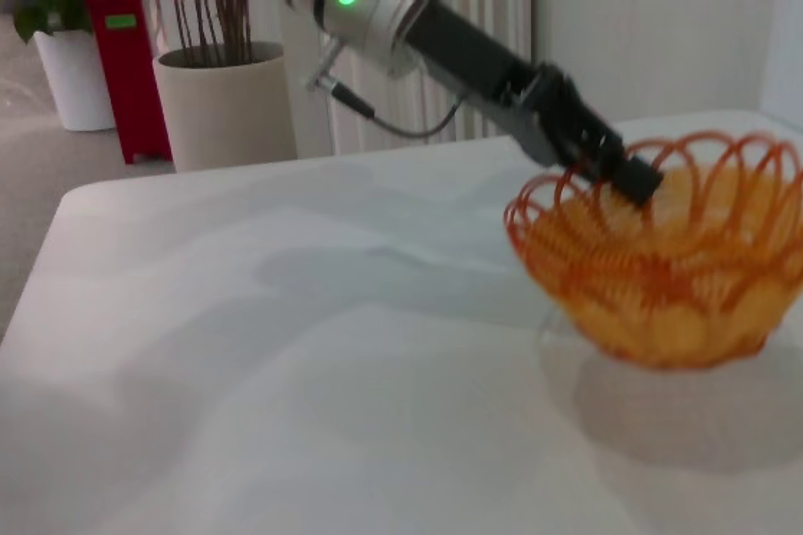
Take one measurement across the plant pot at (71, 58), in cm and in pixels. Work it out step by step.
True span ≈ 34.5 cm
Edge pixels: (63, 32), (87, 130)
Span in the image = √((87 − 63)² + (130 − 32)²) = 101 px
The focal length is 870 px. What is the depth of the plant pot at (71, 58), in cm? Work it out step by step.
Depth = focal length × true span ÷ span in the image = 870 × 34.5 ÷ 101 = 297.2 cm
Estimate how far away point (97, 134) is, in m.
3.285
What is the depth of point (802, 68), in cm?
71.1
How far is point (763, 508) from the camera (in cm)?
32.6
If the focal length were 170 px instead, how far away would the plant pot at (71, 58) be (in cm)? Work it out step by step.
Depth = focal length × true span ÷ span in the image = 170 × 34.5 ÷ 101 = 58.1 cm
